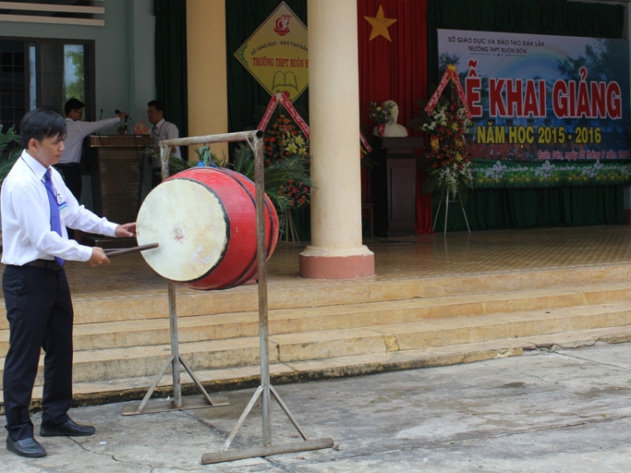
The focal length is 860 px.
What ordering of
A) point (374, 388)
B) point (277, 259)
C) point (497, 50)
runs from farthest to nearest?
point (497, 50) → point (277, 259) → point (374, 388)

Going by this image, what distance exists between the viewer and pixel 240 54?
12.1m

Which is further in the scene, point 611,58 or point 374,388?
point 611,58

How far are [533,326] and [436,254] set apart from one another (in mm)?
2917

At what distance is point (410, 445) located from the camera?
4410 mm

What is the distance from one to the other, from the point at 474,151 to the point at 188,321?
8107 mm

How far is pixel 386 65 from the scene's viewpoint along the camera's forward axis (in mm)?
13007

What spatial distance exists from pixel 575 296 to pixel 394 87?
5.97 metres

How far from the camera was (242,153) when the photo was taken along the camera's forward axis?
24.1ft

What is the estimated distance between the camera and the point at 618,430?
4614 mm

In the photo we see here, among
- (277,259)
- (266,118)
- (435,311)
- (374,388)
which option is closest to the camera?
(374,388)

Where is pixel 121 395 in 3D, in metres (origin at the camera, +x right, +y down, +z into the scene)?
(-1.22, 1.00, 5.46)

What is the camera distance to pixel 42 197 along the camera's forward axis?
4.41 metres

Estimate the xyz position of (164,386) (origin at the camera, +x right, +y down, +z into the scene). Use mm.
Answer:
(-971, 968, 5583)

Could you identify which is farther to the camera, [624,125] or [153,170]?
[624,125]

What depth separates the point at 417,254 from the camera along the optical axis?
401 inches

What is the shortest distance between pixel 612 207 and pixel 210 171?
12.2 m

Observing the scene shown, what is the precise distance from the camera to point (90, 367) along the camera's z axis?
5.70m

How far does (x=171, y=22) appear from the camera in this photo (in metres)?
11.5

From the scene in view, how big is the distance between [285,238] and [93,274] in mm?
4150

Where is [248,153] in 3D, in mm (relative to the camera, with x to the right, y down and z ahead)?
(-581, -723, 7558)

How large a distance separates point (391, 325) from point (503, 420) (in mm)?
2294

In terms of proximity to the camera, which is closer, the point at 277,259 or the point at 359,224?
the point at 359,224
